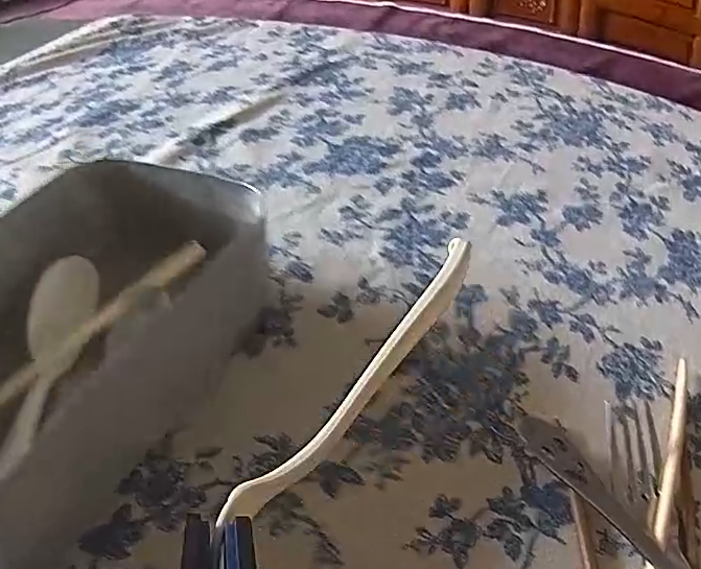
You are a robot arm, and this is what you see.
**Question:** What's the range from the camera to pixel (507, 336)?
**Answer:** about 293mm

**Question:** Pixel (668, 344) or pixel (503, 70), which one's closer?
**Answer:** pixel (668, 344)

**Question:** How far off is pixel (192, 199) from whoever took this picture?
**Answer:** about 306mm

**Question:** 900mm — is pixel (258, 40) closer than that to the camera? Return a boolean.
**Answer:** true

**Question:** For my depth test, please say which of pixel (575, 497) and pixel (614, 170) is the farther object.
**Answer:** pixel (614, 170)

